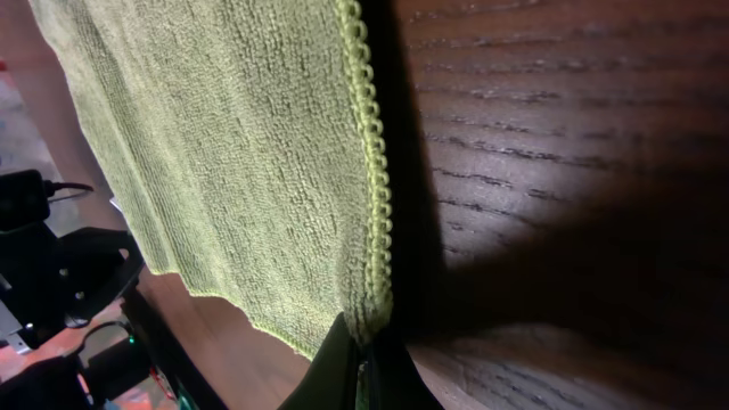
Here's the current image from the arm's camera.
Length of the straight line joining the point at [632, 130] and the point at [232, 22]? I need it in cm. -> 8.1 cm
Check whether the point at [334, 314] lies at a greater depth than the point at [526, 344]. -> yes
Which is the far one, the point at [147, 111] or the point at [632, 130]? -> the point at [147, 111]
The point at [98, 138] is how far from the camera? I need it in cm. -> 21.8 cm
